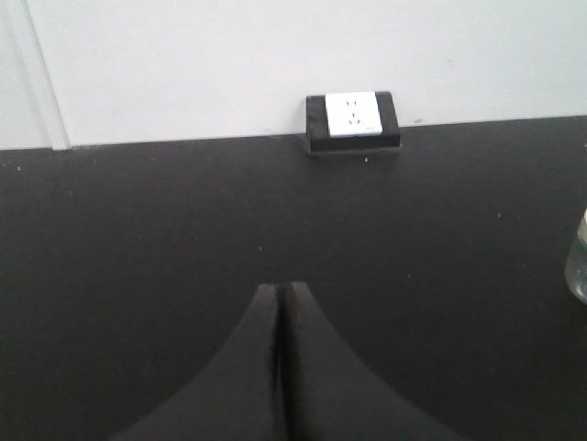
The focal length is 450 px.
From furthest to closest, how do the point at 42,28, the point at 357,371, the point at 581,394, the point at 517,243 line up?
the point at 42,28 → the point at 517,243 → the point at 581,394 → the point at 357,371

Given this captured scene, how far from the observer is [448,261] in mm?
480

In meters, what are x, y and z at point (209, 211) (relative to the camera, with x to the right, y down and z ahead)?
(-0.098, 0.015, 0.589)

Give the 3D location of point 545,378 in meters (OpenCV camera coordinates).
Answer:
(0.200, 0.138, 0.351)

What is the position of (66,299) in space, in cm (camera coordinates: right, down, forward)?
(-21.7, 9.8, 45.2)

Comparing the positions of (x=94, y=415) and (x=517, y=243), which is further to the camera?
(x=517, y=243)

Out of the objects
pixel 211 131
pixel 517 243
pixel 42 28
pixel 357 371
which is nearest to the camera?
pixel 357 371

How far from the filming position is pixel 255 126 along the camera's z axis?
808mm

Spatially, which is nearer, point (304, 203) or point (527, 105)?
point (304, 203)

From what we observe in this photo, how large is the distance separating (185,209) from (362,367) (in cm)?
53.8

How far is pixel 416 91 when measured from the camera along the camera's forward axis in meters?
0.79

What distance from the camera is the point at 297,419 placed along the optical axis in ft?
0.25

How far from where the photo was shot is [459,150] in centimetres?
72.0

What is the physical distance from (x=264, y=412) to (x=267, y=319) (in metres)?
0.03

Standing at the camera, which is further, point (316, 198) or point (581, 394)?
point (316, 198)

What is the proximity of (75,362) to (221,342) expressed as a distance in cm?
12.2

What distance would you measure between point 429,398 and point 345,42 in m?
0.57

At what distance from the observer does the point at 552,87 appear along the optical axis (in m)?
0.80

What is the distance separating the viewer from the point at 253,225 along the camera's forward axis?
1.826 feet

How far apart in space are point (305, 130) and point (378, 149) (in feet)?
0.47

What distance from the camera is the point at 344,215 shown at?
0.57m

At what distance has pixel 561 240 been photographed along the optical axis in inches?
19.86

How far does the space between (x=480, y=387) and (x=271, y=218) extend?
30.2 cm
